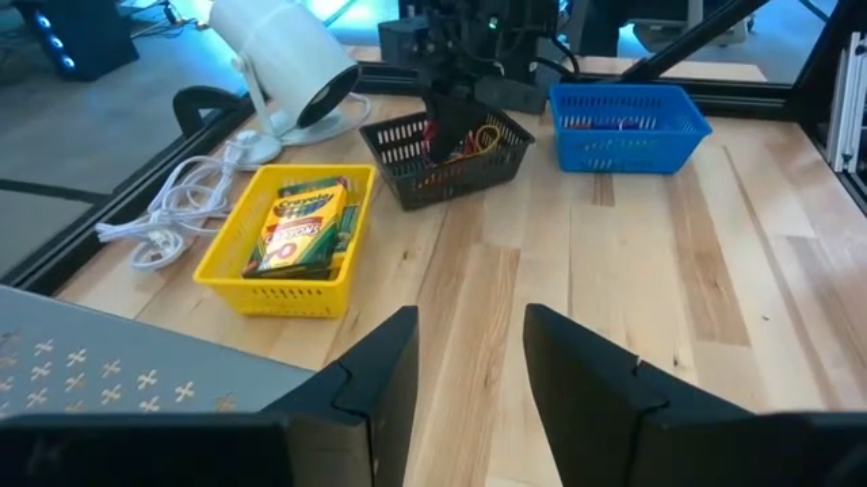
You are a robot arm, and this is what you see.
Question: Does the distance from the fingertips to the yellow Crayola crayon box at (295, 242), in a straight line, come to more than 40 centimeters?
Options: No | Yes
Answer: No

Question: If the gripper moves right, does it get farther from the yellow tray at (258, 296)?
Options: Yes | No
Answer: Yes

